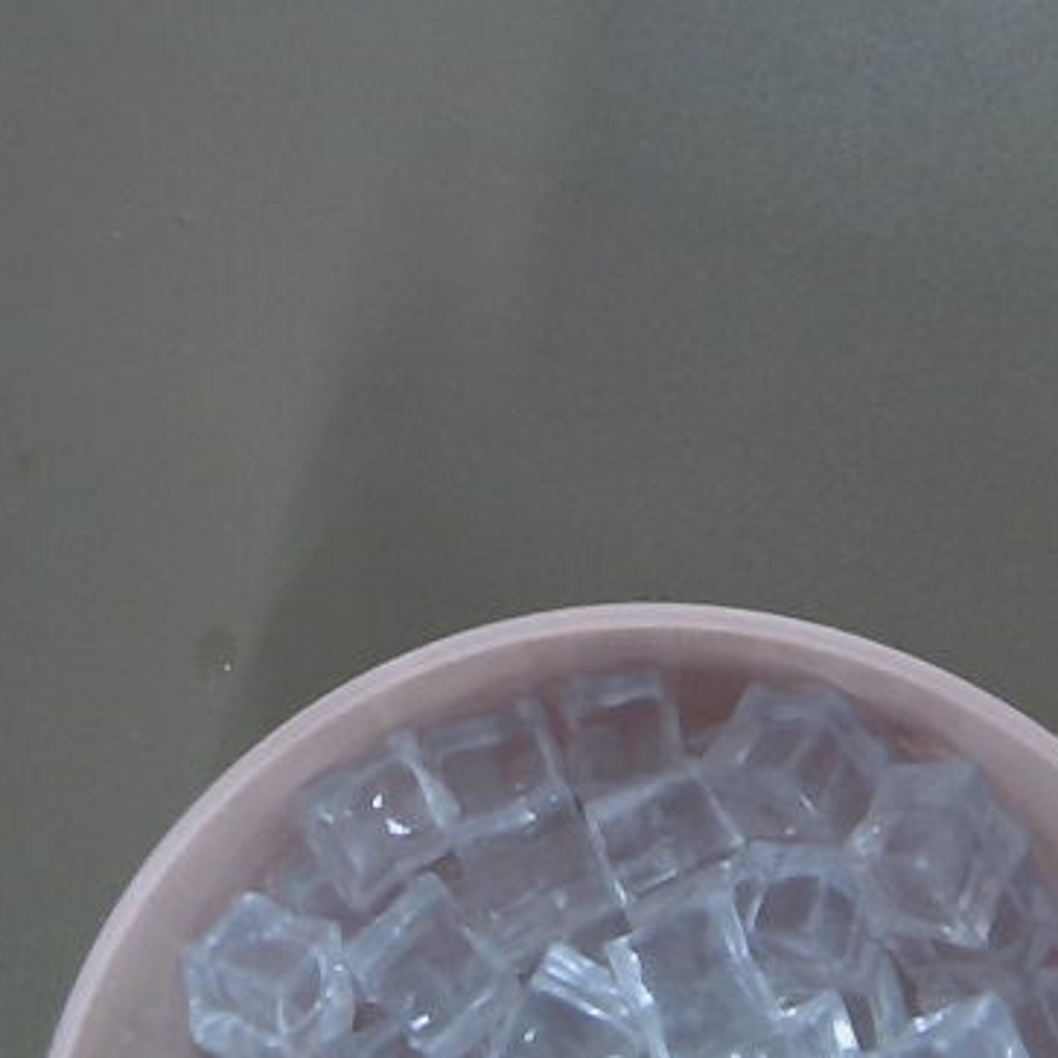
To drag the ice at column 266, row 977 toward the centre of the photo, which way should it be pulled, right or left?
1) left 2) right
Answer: 2
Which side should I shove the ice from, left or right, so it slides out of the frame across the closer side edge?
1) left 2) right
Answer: 2
